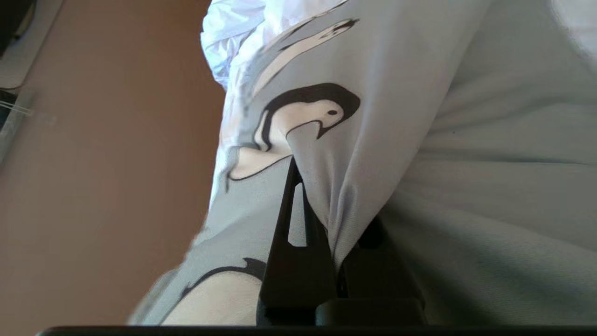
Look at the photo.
**Is the surface at <227, 20> nearer than 72 centimetres to the camera or not? Reply YES or NO.**
NO

**Of the surface at <159, 161> and the surface at <134, 295>, is the latter farther from the camera? Reply YES or NO.**
NO

**Which is at a greater distance from the camera, the surface at <163, 221> or the surface at <200, 126>?**
Of the surface at <163, 221> and the surface at <200, 126>, the one farther from the camera is the surface at <200, 126>.

**How far is the surface at <157, 136> from where the picture was taken?**
Relative to the camera, the surface at <157, 136> sits at a depth of 175 centimetres.

**does the surface at <119, 74> sit further than 400 centimetres away from the lens
Reply YES or NO.**
NO

